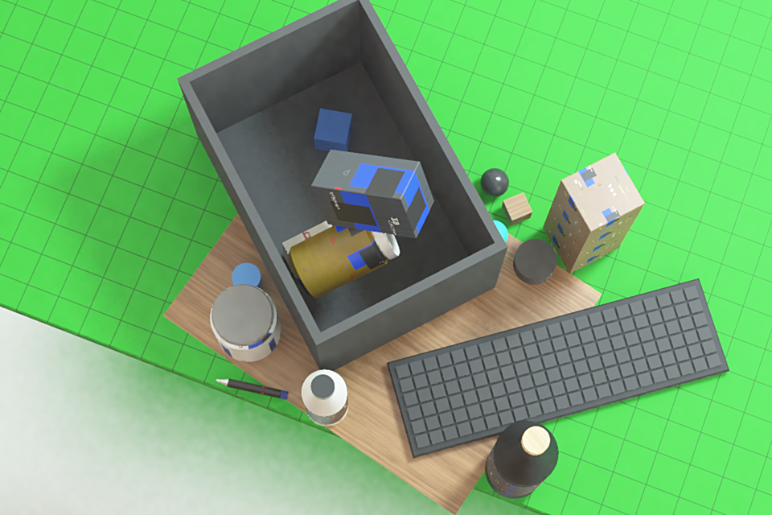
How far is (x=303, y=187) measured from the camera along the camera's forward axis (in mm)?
2128

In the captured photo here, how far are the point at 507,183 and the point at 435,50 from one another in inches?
8.91

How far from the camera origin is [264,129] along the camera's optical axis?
2.15 metres

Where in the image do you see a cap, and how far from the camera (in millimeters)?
(535, 261), 2076 millimeters

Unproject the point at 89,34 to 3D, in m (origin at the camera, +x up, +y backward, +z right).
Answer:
(0.312, -2.185, -0.415)

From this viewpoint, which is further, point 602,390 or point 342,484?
point 342,484

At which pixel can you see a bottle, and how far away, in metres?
[325,397], 1.908 metres

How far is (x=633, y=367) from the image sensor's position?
6.753 feet

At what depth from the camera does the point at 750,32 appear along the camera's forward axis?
218.9 centimetres

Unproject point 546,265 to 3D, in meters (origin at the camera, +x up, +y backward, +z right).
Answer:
(-0.011, -2.075, 0.213)

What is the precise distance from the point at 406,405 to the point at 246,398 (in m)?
0.21

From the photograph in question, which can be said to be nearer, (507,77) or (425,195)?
(425,195)

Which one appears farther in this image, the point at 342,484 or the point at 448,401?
the point at 342,484

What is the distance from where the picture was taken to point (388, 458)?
204.2 cm

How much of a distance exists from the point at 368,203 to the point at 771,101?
25.50 inches

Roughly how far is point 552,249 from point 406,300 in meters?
0.29

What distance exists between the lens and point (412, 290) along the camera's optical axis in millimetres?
1871

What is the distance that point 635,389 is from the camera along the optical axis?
2.05m

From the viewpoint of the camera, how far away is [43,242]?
211.2cm
